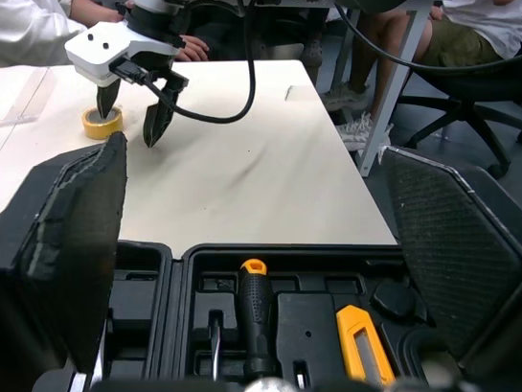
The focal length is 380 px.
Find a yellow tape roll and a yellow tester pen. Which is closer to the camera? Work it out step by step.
Yellow tape roll: pixel (99, 128), depth ≈ 46.5 cm
Yellow tester pen: pixel (365, 357), depth ≈ 23.3 cm
Comparison: 23.3 < 46.5
Closer: yellow tester pen
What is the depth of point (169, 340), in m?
0.239
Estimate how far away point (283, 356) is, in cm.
23.3
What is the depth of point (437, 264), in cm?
7.6
